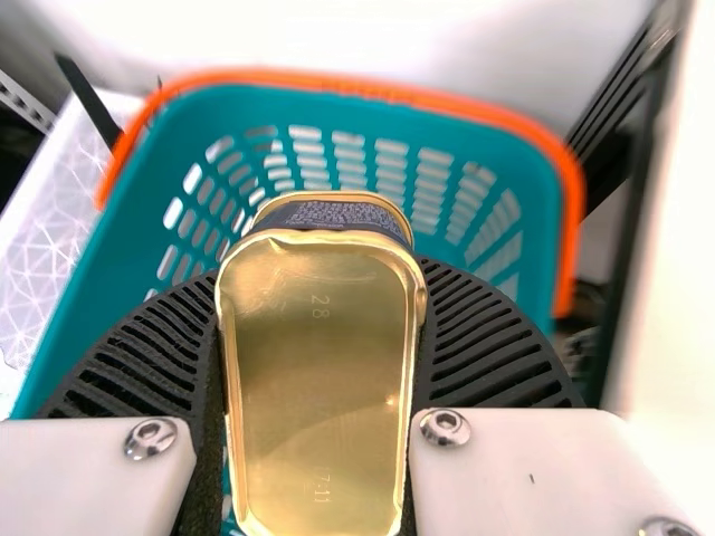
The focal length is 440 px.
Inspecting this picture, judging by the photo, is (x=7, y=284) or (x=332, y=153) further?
(x=7, y=284)

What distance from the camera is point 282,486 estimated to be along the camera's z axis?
11.0 cm

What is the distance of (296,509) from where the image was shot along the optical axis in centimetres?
11.2

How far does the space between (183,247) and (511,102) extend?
372 mm

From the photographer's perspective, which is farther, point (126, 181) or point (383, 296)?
point (126, 181)

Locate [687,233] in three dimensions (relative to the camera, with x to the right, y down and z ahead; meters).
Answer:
(0.156, -0.013, 0.204)

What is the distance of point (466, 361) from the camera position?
8.9 centimetres

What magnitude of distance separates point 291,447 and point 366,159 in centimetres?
27.8

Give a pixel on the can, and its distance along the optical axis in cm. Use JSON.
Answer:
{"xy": [318, 386], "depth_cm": 10.3}

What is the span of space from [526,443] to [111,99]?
0.632 meters

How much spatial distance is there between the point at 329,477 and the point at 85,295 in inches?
7.99

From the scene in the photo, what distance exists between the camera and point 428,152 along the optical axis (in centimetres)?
32.7

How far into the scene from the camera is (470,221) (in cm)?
36.9

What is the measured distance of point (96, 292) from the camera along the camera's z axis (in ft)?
0.829

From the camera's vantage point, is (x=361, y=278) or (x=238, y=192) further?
(x=238, y=192)

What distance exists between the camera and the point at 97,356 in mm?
88

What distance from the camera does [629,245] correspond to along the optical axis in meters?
0.217

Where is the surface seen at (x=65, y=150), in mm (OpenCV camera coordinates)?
(-377, -143, 557)
